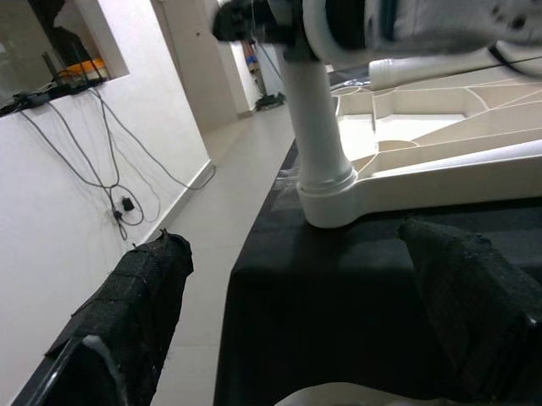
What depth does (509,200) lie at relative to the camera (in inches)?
9.67

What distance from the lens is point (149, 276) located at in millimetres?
75

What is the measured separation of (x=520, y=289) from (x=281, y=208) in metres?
0.256

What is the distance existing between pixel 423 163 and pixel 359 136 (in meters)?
0.163

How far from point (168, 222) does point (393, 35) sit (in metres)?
1.695

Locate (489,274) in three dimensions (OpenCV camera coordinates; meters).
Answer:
(0.043, 0.015, 0.067)

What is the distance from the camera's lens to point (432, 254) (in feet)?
0.279

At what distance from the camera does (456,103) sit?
0.399m

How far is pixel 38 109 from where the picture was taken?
3.785ft

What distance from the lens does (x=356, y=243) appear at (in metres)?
0.244

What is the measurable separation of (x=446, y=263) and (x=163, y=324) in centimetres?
6.7

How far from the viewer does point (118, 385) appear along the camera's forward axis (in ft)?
0.206

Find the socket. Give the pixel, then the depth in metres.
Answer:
(330, 199), 0.250 metres

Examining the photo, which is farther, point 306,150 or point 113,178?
point 113,178

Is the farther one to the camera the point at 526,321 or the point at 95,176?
the point at 95,176

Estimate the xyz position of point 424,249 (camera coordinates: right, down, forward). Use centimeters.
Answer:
(4.0, 1.3, 8.9)

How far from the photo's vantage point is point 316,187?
0.252m

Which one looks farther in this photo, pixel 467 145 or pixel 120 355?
pixel 467 145
